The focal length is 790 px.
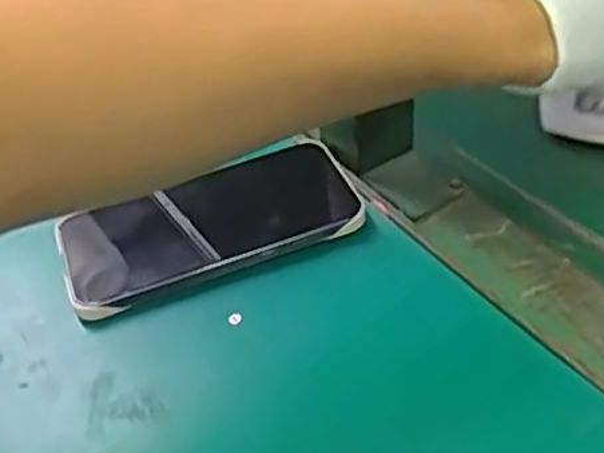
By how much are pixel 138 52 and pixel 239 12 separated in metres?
0.039

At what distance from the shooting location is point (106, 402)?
355 mm

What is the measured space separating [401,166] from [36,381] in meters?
0.225

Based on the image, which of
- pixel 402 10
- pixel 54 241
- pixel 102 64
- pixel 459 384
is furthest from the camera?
pixel 459 384

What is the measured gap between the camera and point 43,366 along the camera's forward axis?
0.375 m

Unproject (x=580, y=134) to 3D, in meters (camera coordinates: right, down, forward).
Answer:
(0.165, -0.055, 0.471)

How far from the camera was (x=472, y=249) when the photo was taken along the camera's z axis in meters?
0.403

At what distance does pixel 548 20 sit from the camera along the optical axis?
32.1cm

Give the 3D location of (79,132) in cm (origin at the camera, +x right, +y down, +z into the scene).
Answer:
(-7.2, -3.0, 25.3)

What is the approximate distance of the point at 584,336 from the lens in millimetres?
362

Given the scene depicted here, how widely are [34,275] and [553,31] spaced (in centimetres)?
27.7

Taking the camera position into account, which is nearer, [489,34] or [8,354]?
[489,34]

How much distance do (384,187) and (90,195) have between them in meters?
0.207

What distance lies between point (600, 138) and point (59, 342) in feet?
1.069

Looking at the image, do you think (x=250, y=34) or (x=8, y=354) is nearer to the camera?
(x=250, y=34)

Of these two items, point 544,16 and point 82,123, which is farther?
point 544,16

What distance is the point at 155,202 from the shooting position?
42.8cm

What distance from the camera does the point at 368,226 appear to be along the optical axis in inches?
16.45

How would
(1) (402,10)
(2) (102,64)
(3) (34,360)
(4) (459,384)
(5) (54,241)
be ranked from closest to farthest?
(2) (102,64) < (1) (402,10) < (3) (34,360) < (5) (54,241) < (4) (459,384)

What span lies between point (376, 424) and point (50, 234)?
0.237m

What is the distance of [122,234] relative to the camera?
17.13 inches

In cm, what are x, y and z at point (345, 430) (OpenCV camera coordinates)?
(2.8, 13.1, 51.2)

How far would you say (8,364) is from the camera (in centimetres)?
37.5
